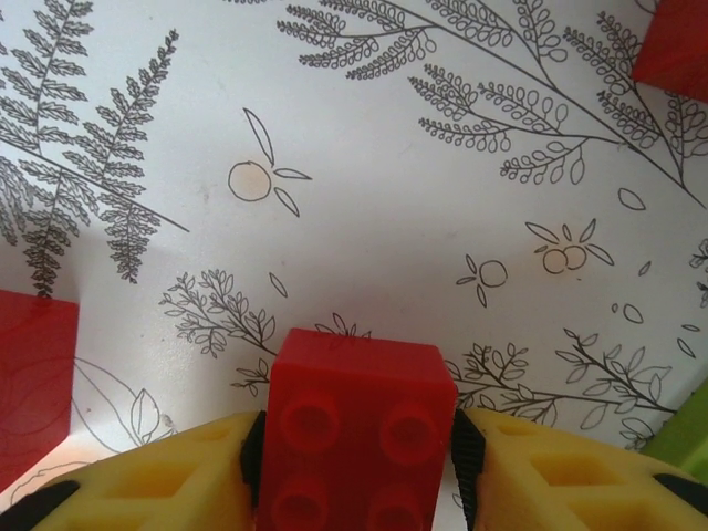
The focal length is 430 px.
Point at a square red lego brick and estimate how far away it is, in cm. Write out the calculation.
Position in the image: (362, 406)
Edges: (265, 428), (445, 448)
Size in the image = √((445 - 265)² + (448 - 428)²) = 181 px
Physical size ≈ 3.3 cm
Distance from the camera = focal length × physical size / size in the image = 430 × 3.3 / 181 = 7.8 cm
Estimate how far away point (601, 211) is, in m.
0.086
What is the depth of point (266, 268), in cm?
8.8
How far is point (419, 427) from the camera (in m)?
0.075
